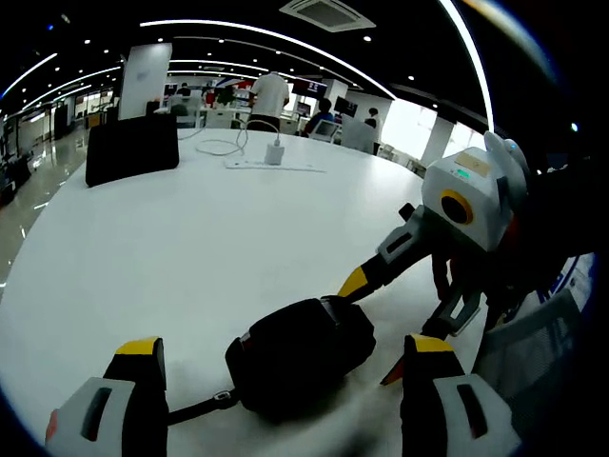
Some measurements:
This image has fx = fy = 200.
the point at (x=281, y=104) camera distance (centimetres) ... 262.9
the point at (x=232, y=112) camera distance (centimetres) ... 266.7
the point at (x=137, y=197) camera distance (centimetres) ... 25.8
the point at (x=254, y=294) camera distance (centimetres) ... 18.8
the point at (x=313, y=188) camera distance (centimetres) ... 44.8
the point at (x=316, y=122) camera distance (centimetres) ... 281.9
